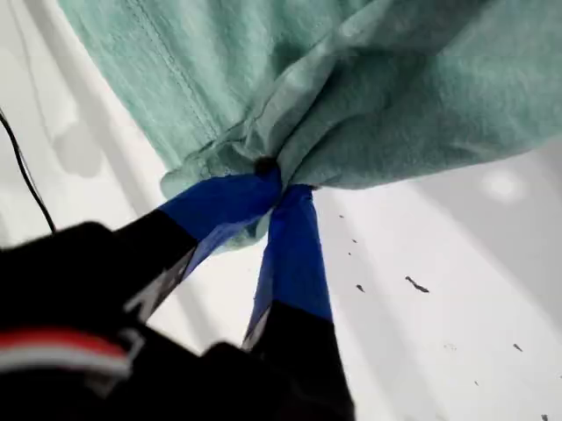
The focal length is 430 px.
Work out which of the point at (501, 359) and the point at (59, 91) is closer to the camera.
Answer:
point at (501, 359)
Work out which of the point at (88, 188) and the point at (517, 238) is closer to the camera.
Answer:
point at (517, 238)
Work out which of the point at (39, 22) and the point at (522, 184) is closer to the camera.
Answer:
point at (522, 184)
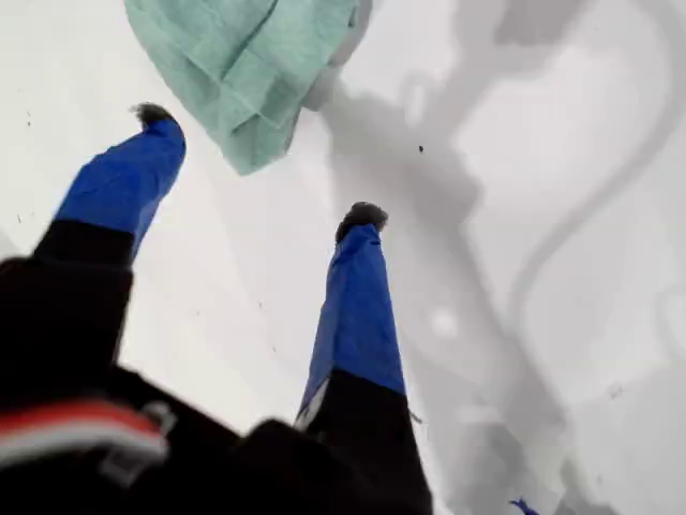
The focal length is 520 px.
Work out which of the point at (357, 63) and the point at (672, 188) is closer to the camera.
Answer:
point at (672, 188)
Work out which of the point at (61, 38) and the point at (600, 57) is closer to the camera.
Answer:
point at (600, 57)
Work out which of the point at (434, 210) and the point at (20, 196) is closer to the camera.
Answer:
point at (434, 210)
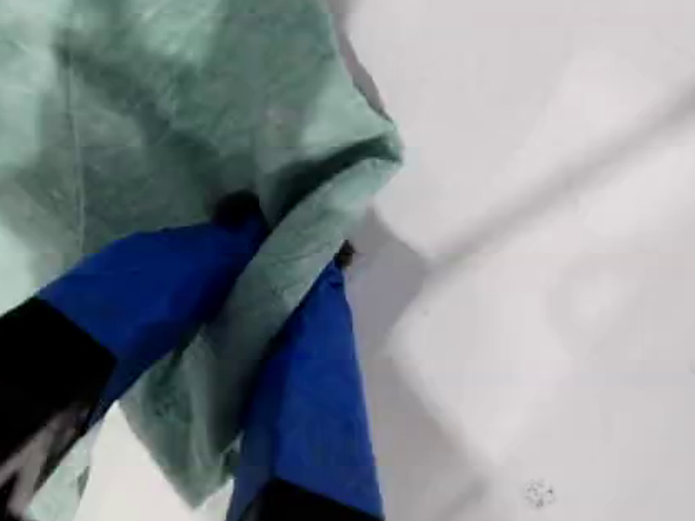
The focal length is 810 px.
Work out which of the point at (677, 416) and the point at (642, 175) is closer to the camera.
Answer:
point at (642, 175)
